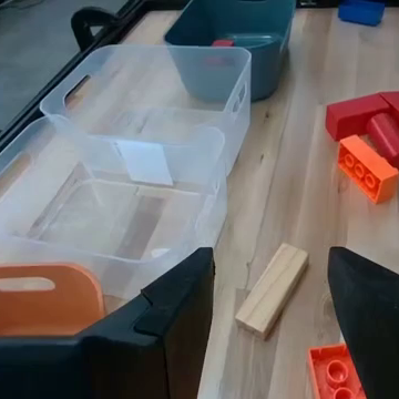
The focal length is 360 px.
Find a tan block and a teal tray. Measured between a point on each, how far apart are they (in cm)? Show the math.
Tan block: pixel (272, 290), depth: about 27.6 cm
Teal tray: pixel (234, 32), depth: about 58.9 cm
Gap across the image: about 34.9 cm
Depth gap = 58.9 - 27.6 = 31.3 cm
Straight-line distance = sqrt(gap across the image^2 + depth gap^2) = sqrt(34.9^2 + 31.3^2) = 46.9 cm
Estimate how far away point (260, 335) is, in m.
0.26
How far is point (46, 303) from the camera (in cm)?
25.9
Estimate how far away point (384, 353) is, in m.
0.07
